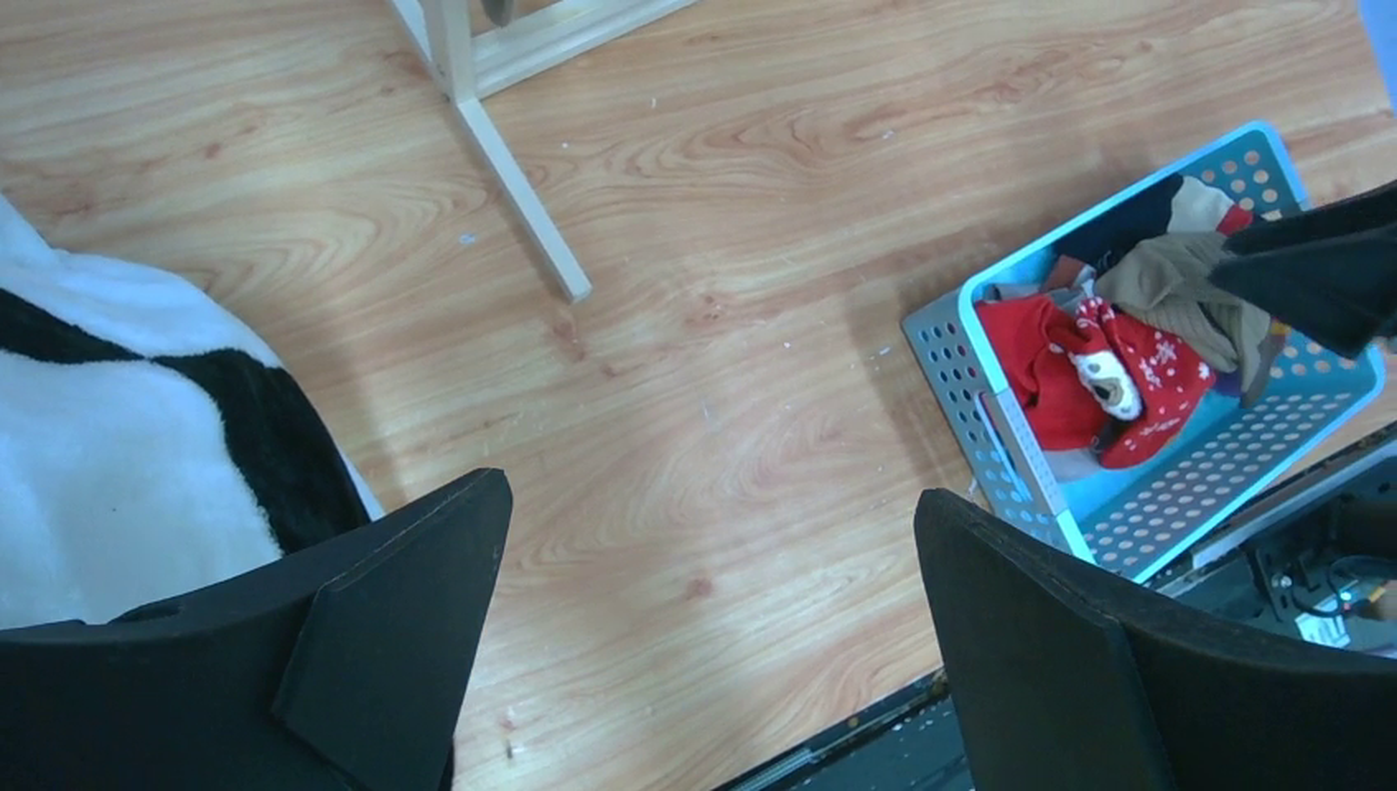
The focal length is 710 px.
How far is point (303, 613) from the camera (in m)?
0.08
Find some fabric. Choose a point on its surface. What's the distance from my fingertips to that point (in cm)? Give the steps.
Where the fingertips would meet: pixel (707, 491), depth ≈ 14.9 cm
Fabric: pixel (1157, 287), depth ≈ 45.9 cm
Ahead = object depth - fingertip depth = 45.9 - 14.9 = 31.0 cm
Right of the fingertips ≈ 29.1 cm
Down from the fingertips ≈ -9.4 cm
Straight-line distance = √(ahead² + right² + down²) = √(31.0² + 29.1² + (-9.4)²) = 43.5 cm
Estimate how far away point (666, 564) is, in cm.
42.8
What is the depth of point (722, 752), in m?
0.43
